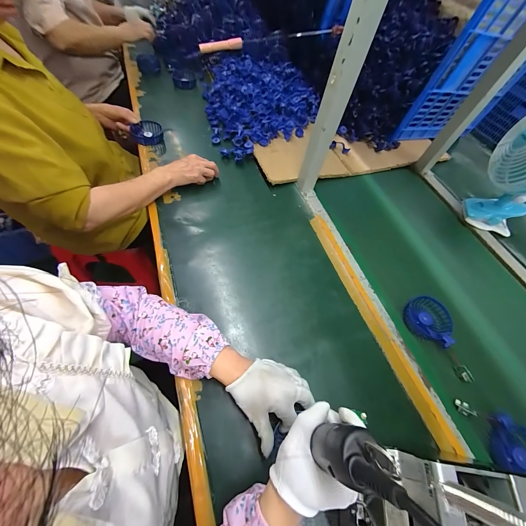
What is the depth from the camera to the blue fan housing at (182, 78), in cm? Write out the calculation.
Opposite edges: (172, 79), (196, 79)
True size across the line of sight ≈ 9.4 cm
Apparent size = 196 - 172 = 24 px
Focal length ≈ 230 px
Depth = focal length * true size / apparent size = 230 * 9.4 / 24 = 90.1 cm
